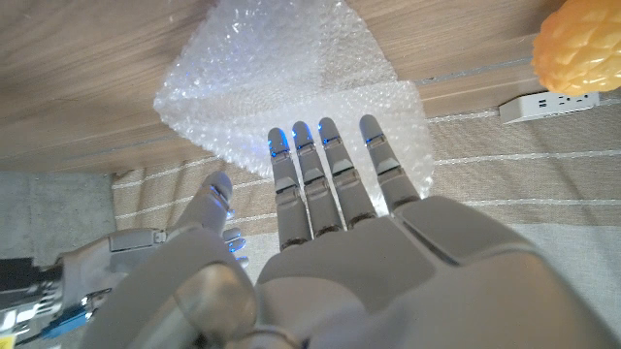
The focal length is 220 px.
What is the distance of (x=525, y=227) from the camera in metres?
0.55

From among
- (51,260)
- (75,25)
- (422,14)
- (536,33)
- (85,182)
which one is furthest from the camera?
(85,182)

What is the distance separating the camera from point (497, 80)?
1.260 feet

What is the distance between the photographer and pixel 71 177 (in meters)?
0.73

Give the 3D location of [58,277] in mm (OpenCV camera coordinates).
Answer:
(-232, 84, 203)

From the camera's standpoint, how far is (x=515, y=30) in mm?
242

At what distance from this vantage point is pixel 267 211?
2.375ft

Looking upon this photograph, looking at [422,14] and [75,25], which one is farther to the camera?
[422,14]

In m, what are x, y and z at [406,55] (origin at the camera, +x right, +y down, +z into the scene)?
(0.122, -0.140, 0.264)

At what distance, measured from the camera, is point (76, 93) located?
0.25 meters

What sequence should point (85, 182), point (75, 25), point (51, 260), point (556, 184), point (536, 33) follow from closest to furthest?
point (75, 25) < point (536, 33) < point (556, 184) < point (51, 260) < point (85, 182)

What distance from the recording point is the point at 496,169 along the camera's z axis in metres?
0.56

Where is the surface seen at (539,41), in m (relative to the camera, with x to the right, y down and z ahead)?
(0.231, -0.127, 0.214)

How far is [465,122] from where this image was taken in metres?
0.58

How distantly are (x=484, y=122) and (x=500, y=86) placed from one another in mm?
181

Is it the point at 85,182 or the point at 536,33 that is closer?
the point at 536,33

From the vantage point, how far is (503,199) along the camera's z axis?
1.849 feet

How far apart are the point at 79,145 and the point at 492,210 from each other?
38.64 inches

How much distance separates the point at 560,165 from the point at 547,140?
0.06 m

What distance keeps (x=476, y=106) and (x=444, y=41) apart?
39.1cm

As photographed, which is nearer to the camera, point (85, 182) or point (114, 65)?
point (114, 65)

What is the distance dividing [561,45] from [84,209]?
1181 mm

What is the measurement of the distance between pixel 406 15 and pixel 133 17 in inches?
8.81
